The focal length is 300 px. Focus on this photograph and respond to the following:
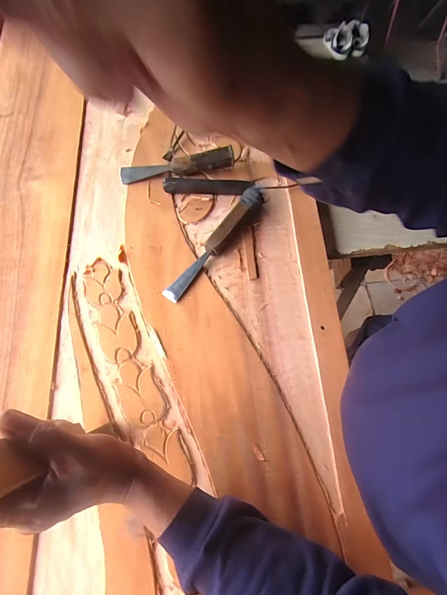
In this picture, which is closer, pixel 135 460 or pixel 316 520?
pixel 135 460

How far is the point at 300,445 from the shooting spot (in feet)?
1.256

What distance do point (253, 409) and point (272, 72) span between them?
35.7 cm

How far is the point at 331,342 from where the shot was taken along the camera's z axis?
1.432 ft

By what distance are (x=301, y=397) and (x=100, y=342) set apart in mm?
291

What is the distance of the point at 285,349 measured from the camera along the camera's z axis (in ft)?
1.420

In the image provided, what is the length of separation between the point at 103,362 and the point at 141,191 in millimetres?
288

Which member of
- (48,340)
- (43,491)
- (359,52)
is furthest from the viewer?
(359,52)

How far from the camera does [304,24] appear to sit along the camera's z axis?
160.3 centimetres

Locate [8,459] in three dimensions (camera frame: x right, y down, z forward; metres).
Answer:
(-0.146, 0.111, 0.196)

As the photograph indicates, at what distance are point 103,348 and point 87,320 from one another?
1.96 inches

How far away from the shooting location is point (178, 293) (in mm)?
448

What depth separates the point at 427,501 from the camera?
0.792ft

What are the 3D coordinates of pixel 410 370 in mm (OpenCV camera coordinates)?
(179, 71, 290)

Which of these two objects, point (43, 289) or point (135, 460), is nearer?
point (135, 460)

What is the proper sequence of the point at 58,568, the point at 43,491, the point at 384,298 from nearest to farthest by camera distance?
the point at 43,491 → the point at 58,568 → the point at 384,298

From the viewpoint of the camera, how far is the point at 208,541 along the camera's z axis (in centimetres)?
25.1

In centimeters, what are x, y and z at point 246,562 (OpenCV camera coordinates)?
(2.0, 23.8, 25.6)

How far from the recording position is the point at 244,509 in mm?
303

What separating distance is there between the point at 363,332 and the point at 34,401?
51.4 centimetres

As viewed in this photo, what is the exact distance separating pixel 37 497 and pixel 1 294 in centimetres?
32.8

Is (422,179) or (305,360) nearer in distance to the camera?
(422,179)

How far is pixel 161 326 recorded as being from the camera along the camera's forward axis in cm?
43.4
